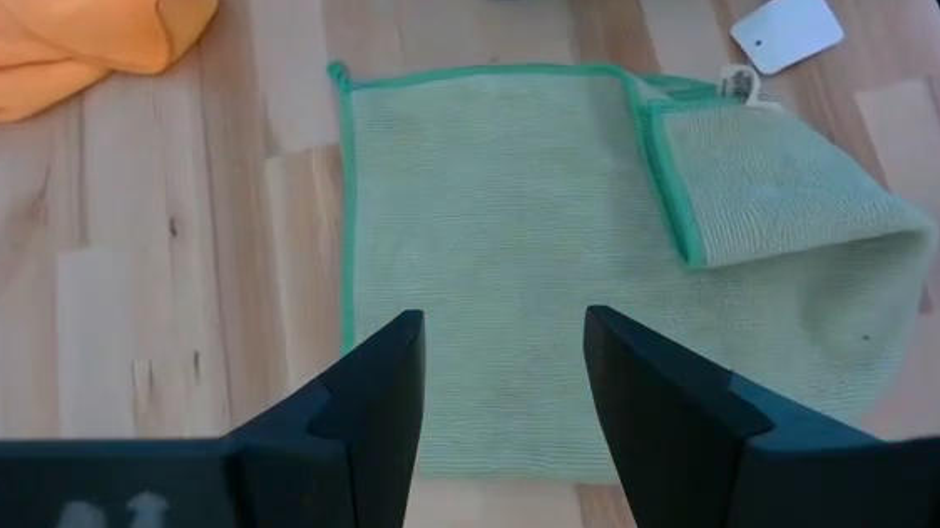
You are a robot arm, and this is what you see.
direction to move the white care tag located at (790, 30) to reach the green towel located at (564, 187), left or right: left
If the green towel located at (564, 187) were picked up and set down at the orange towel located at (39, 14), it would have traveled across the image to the left.
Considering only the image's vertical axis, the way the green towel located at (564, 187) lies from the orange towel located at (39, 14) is down.
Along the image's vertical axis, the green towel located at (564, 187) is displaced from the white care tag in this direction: down.
